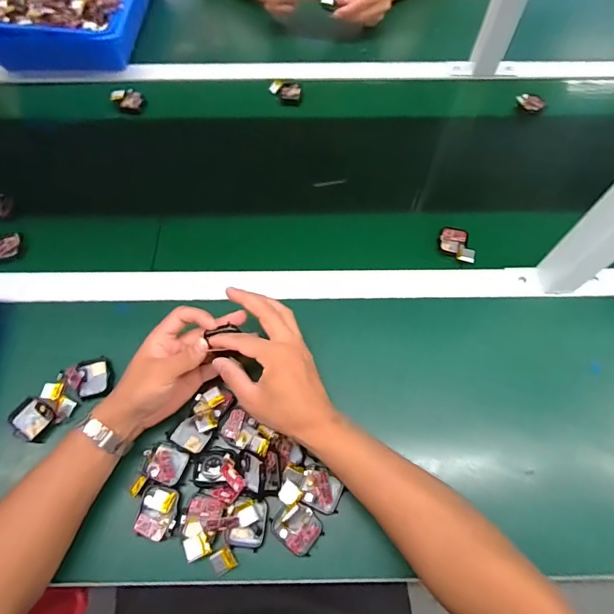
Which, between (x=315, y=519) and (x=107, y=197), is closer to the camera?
(x=315, y=519)

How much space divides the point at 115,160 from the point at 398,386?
0.879 meters

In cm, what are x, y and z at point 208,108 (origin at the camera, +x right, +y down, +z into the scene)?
(-16.5, -33.3, 67.0)

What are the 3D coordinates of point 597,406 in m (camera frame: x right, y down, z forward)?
(0.367, 0.126, 0.503)

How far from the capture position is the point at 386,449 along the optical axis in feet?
1.158

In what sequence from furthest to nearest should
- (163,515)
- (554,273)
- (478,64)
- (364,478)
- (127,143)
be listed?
(127,143), (478,64), (554,273), (163,515), (364,478)

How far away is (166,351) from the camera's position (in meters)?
0.401

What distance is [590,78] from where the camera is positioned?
25.07 inches

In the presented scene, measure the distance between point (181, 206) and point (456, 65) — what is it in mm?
788

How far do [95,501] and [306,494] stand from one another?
0.208 metres

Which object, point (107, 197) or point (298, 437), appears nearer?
point (298, 437)

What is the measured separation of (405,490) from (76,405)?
354mm

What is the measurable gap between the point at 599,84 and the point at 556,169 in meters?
0.135

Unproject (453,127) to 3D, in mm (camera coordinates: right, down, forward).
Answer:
(292, -359, 795)

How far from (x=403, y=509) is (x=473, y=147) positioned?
2.259 feet

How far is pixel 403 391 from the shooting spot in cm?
61.2

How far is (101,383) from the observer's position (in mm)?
449

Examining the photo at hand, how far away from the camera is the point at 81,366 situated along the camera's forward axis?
1.481 ft

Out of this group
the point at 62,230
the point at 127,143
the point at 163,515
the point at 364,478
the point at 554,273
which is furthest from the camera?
the point at 127,143

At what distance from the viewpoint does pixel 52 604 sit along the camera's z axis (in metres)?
0.790

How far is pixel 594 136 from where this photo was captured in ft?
2.014

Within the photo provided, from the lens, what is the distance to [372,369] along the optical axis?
634mm
